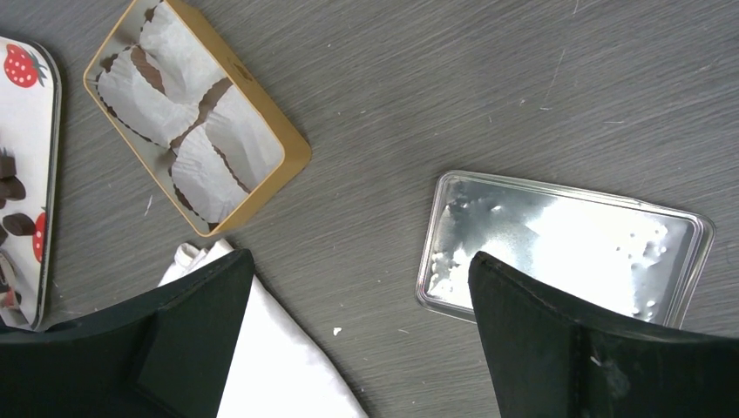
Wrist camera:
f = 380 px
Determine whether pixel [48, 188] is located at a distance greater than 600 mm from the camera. No.
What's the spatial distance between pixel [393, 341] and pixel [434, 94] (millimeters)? Approx. 221 mm.
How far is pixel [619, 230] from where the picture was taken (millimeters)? Approx. 282 mm.
